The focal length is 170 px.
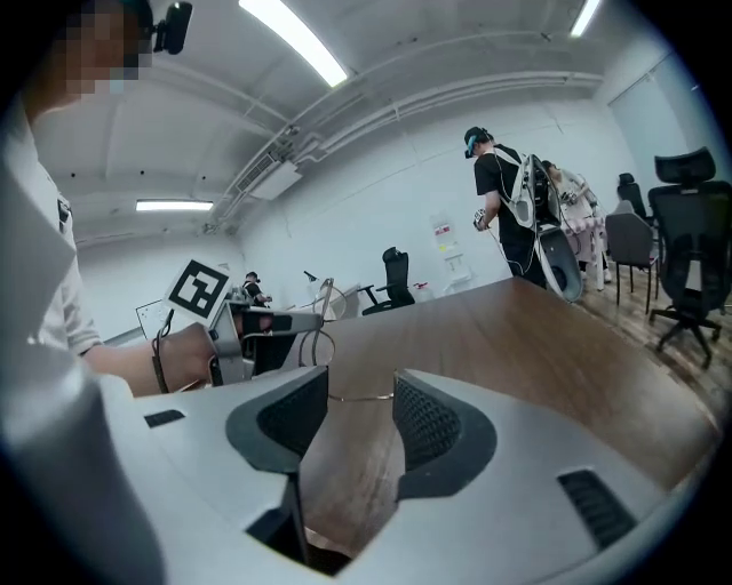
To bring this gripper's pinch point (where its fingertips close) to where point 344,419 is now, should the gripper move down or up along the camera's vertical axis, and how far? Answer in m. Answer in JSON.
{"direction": "down", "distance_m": 0.212}

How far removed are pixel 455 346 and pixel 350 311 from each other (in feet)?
7.262

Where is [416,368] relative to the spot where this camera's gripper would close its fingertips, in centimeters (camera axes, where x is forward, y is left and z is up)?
(26.3, -13.4, -13.9)

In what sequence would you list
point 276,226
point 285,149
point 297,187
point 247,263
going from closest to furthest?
point 285,149, point 297,187, point 276,226, point 247,263

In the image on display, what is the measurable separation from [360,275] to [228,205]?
121.58 inches

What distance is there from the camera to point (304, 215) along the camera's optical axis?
2911 millimetres

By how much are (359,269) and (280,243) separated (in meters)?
1.785

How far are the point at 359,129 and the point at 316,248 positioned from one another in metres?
1.960

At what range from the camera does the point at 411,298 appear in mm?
1868

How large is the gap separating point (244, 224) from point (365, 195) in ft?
10.200

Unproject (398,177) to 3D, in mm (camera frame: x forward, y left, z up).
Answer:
(2196, -518, 1538)

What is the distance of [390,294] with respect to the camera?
6.410 ft

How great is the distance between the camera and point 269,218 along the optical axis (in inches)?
127.68

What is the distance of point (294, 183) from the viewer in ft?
9.328

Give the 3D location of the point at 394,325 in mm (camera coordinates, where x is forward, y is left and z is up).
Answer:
(652, -123, -151)

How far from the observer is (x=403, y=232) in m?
2.347

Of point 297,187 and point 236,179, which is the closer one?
point 236,179

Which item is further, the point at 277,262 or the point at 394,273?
the point at 277,262

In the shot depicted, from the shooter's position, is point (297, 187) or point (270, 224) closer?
point (297, 187)

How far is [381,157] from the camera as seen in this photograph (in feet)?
7.233

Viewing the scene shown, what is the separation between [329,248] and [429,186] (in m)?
1.792

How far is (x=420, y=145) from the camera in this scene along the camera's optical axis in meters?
1.972

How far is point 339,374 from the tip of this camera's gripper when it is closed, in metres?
0.411

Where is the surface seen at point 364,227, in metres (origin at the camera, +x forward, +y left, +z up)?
(2.545, -0.033, 0.881)

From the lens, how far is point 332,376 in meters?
0.461

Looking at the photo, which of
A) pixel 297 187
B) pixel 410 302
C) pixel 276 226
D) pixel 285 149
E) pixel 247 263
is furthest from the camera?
pixel 247 263

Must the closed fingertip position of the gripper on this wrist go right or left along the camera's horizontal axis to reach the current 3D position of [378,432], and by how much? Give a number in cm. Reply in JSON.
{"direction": "right", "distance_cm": 3.4}
